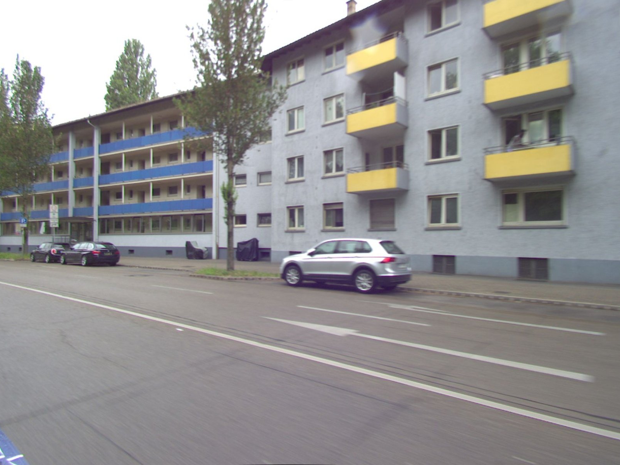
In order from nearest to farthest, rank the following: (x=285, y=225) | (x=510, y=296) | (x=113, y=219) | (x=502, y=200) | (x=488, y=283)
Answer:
(x=510, y=296), (x=488, y=283), (x=502, y=200), (x=285, y=225), (x=113, y=219)

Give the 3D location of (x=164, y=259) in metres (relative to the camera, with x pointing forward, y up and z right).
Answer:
(29.12, -1.98, -11.21)

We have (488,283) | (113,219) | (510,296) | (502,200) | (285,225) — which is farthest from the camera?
(113,219)

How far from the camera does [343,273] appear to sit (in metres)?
11.7

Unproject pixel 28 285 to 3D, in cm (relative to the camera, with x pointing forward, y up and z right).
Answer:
(1249, -172, -944)

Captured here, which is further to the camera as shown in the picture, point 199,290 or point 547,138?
point 547,138

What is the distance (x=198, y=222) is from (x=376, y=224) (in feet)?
53.4

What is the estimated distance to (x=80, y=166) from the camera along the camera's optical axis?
36495 millimetres

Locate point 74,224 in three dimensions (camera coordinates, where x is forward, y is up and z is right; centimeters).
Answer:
(3448, 66, -2169)

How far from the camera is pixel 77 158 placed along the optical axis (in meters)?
34.6

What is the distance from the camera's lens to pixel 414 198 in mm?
17048

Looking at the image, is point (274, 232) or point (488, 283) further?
point (274, 232)

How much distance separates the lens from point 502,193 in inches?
586

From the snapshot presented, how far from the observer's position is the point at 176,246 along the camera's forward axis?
2856cm

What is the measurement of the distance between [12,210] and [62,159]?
13.1 metres

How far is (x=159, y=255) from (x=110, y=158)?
419 inches

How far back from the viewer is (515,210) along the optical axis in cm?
1474

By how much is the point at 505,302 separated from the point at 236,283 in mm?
8839

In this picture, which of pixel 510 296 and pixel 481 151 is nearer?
pixel 510 296

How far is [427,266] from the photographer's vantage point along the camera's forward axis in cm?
1661

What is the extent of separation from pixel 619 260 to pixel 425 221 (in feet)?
21.2

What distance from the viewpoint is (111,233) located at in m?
34.2

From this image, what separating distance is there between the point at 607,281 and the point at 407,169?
8032 mm
